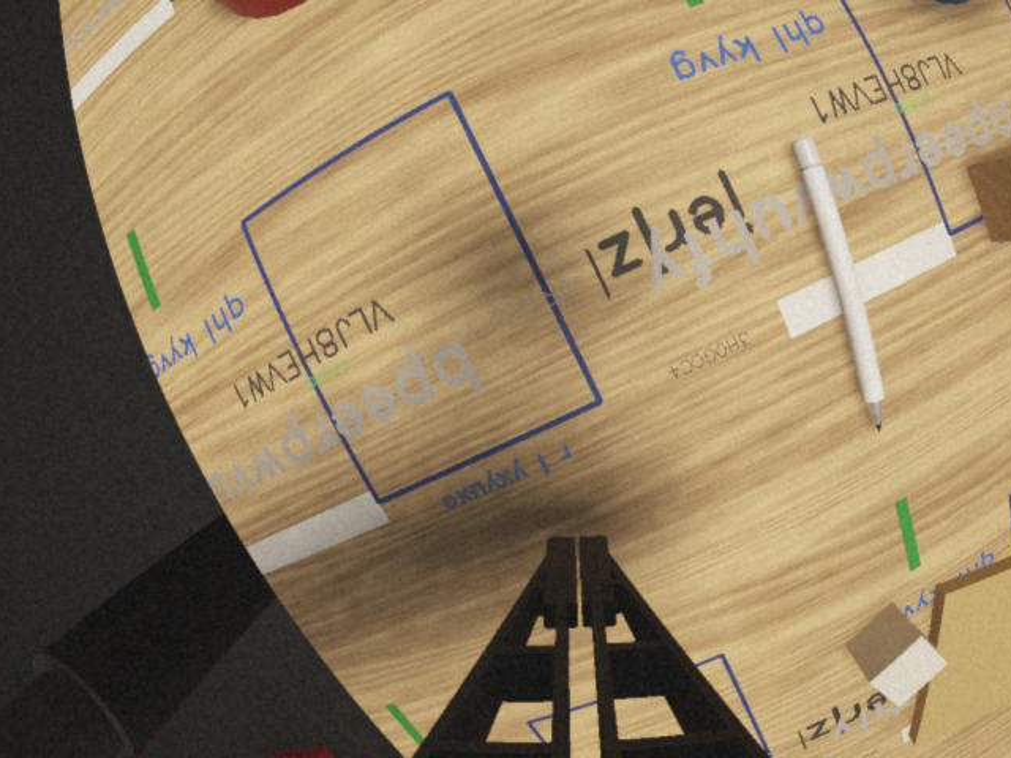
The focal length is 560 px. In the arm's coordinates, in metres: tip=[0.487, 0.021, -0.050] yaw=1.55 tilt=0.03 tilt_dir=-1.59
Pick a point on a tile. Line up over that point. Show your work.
Tile: pixel (1002, 632)
Going straight down, the gripper lands at: (578, 505)
Offset right in the image ~ 0.192 m
Offset up in the image ~ -0.078 m
Image right, in the arm's axes = (cos(yaw), sin(yaw)) = (cos(1.55), sin(1.55)) = (0.021, 1.000)
Image up, in the arm's axes = (-sin(yaw), cos(yaw)) = (-1.000, 0.021)
Move = offset right * image right + offset up * image up = 0.192 * (0.021, 1.000) + (-0.078) * (-1.000, 0.021) = (0.082, 0.190) m
New position = tip + move = (0.487, 0.021) + (0.082, 0.190) = (0.569, 0.211) m
Length of the move = sqrt(0.082**2 + 0.190**2) = 0.207 m
Lined up to begin with (within 0.02 m)? 0.207 >= 0.02, so no
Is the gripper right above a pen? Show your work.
Pen: pixel (841, 273)
Going straight down, the gripper lands at: (578, 505)
Offset right in the image ~ 0.084 m
Offset up in the image ~ 0.076 m
Image right, in the arm's axes = (cos(yaw), sin(yaw)) = (cos(1.55), sin(1.55)) = (0.021, 1.000)
Image up, in the arm's axes = (-sin(yaw), cos(yaw)) = (-1.000, 0.021)
Move = offset right * image right + offset up * image up = 0.084 * (0.021, 1.000) + 0.076 * (-1.000, 0.021) = (-0.074, 0.086) m
New position = tip + move = (0.487, 0.021) + (-0.074, 0.086) = (0.413, 0.107) m
Length of the move = sqrt((-0.074)**2 + 0.086**2) = 0.113 m
Lined up (within 0.02 m)? 0.113 >= 0.02, so no
